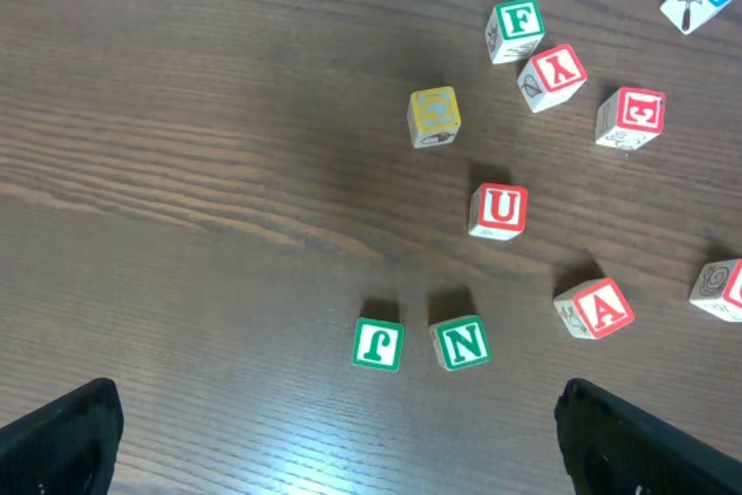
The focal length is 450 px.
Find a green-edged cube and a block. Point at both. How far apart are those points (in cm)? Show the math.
Green-edged cube: at (378, 334), depth ≈ 28.8 cm
Block: at (733, 286), depth ≈ 27.7 cm
Difference in the image plane ≈ 22.4 cm
Depth difference = 28.8 − 27.7 = 1.1 cm
Distance = √(difference in the image plane² + depth difference²) = √(22.4² + 1.1²) = 22.4 cm
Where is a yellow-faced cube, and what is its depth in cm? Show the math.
Position in the image: (433, 109)
Edge pixels: (429, 89), (438, 143)
Span in pixels = √((438 − 429)² + (143 − 89)²) = 55 px
True span ≈ 3.8 cm
Depth = focal length × true span / span in pixels = 450 × 3.8 / 55 = 31.1 cm
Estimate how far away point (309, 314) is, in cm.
32.3
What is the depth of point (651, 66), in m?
0.34
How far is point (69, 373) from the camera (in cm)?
32.7
